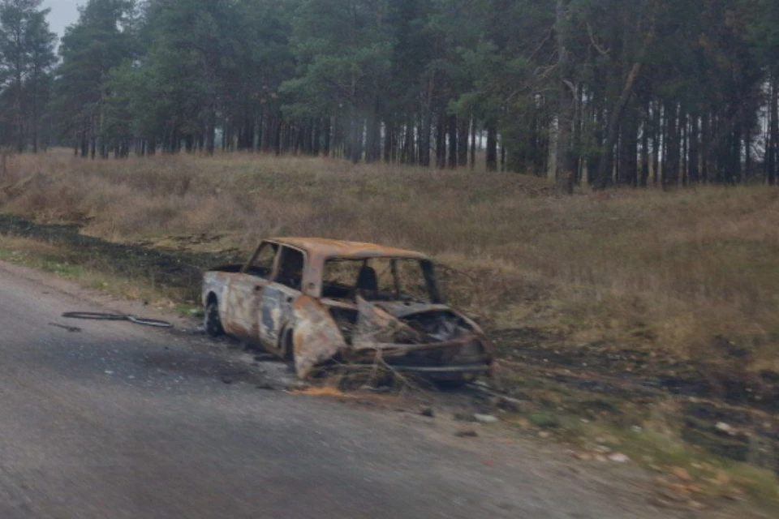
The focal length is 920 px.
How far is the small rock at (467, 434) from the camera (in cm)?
746.1
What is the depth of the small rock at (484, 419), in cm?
818.8
